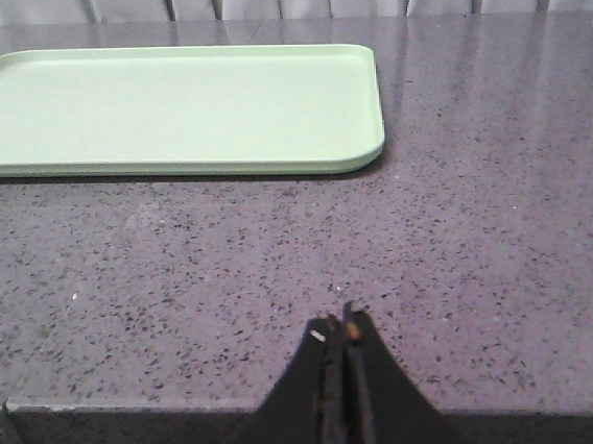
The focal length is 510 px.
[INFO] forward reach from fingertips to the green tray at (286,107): 31.0 centimetres
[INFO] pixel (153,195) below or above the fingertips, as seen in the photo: above
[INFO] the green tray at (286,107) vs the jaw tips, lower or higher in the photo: higher
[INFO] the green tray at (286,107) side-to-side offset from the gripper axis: 4.0 centimetres left
